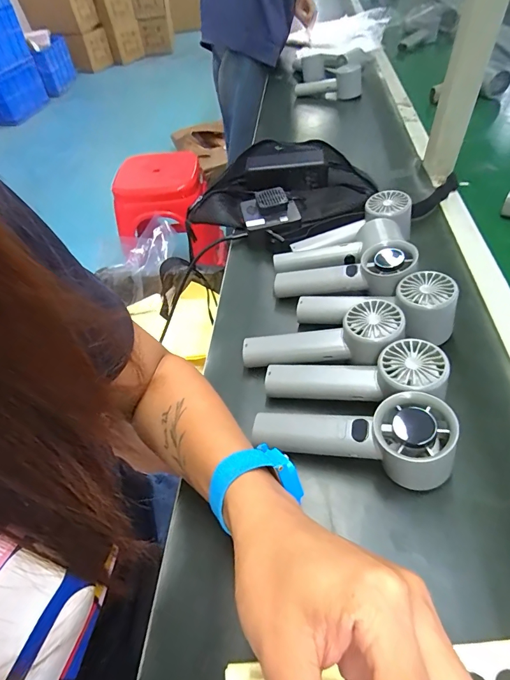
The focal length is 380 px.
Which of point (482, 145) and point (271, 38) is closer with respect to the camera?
point (482, 145)

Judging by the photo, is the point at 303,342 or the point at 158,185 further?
the point at 158,185

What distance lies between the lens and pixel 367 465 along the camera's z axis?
0.32 meters

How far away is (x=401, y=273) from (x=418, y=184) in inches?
11.20

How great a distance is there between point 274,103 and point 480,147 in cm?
59.0

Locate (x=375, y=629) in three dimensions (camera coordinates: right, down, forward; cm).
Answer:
(4.1, 9.8, 12.7)

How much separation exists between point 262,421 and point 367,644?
0.21 metres

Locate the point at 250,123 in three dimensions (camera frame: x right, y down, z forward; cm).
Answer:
(-1.3, -69.9, 121.7)

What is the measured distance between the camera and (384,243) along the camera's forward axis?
1.376ft

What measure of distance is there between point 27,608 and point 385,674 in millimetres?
169

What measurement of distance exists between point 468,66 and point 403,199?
0.38 metres

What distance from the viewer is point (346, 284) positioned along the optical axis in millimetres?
425

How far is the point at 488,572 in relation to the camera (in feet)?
0.86

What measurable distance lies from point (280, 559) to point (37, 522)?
0.12m

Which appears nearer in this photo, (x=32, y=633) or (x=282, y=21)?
(x=32, y=633)

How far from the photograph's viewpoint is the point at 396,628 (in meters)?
0.13

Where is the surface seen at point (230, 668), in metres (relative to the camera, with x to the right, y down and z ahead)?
(-0.016, 0.209, 0.239)

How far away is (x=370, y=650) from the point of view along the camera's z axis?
0.415 ft

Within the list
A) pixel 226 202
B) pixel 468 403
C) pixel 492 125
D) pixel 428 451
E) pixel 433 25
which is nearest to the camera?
pixel 428 451

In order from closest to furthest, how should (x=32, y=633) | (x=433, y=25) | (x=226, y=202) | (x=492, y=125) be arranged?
(x=32, y=633) < (x=226, y=202) < (x=492, y=125) < (x=433, y=25)

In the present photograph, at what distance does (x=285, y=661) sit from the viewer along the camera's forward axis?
0.13m

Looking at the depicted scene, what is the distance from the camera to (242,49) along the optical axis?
1097mm

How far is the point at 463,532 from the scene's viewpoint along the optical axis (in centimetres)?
28.0
